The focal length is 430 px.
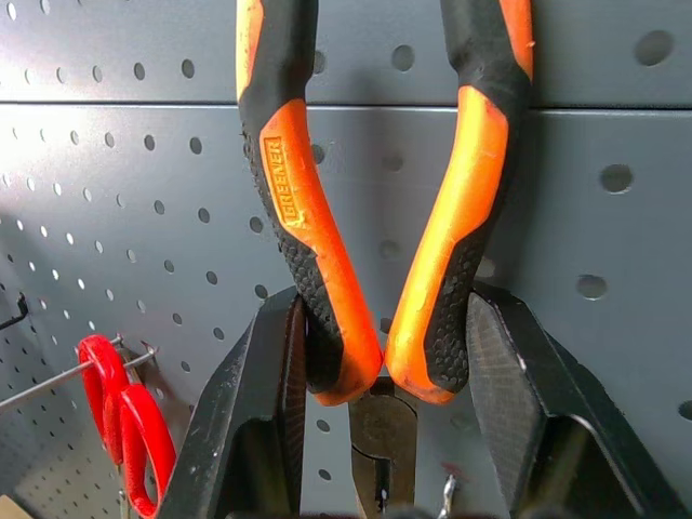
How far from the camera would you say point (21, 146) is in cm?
19.7

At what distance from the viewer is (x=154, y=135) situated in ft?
0.481

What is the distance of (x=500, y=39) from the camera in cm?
7.3

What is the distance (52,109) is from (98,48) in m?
0.043

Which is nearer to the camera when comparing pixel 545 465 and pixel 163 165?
pixel 545 465

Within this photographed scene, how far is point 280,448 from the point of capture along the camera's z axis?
0.209 ft

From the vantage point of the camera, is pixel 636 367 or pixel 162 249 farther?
pixel 162 249

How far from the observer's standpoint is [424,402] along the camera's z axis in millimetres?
124

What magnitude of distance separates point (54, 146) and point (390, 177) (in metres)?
0.156

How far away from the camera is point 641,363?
9.4 cm

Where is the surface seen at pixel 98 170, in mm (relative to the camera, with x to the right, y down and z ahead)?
(-97, -36, 170)

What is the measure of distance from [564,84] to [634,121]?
0.015 metres

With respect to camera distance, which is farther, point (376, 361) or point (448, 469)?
point (448, 469)

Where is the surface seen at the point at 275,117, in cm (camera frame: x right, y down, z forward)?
(-1.2, -2.6, 7.7)

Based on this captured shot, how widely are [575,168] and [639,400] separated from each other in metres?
0.056

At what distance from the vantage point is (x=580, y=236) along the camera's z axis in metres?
0.091

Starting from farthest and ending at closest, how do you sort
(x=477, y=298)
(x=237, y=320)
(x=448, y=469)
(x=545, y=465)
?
1. (x=237, y=320)
2. (x=448, y=469)
3. (x=477, y=298)
4. (x=545, y=465)

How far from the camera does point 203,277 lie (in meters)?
0.156

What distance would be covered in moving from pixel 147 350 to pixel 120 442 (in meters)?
0.048

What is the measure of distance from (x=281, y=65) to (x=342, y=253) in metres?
0.036

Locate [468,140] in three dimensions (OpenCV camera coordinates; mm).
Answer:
(23, -22, 77)

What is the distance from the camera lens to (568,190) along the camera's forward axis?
0.292 ft

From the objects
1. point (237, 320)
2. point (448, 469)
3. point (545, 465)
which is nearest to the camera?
point (545, 465)
